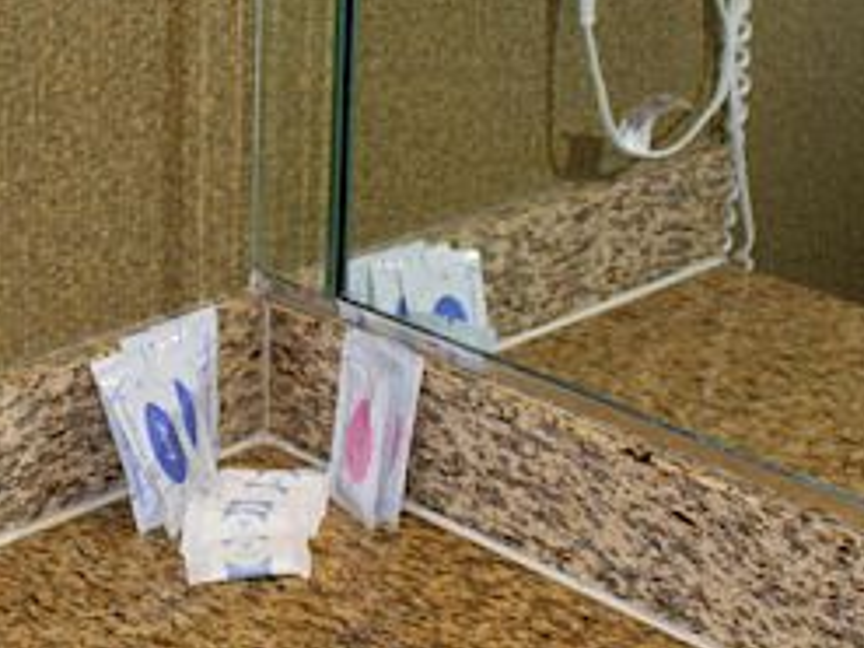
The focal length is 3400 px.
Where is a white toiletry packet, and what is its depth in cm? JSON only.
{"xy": [166, 415], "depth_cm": 201.5}
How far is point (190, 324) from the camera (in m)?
2.04
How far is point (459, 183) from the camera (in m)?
2.03
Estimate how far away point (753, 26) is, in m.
1.83
